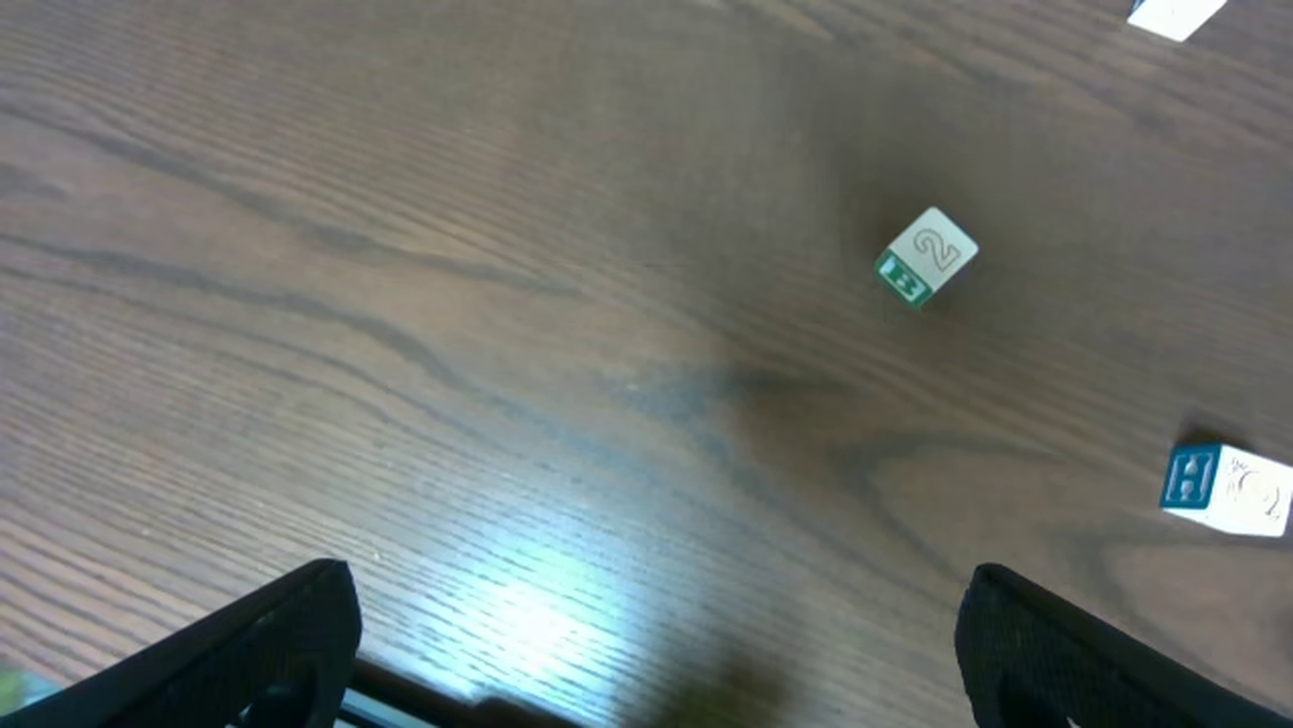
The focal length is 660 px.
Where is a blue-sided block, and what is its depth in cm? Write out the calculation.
Position in the image: (1197, 458)
Edges: (1183, 509), (1198, 446)
Span in pixels = √((1198 − 1183)² + (509 − 446)²) = 65 px
Actual span ≈ 2.9 cm
Distance from the camera = focal length × actual span ÷ span in pixels = 660 × 2.9 ÷ 65 = 29.4 cm
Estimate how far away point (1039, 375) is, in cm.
31.5
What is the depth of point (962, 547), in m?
0.30
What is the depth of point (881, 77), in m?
0.35
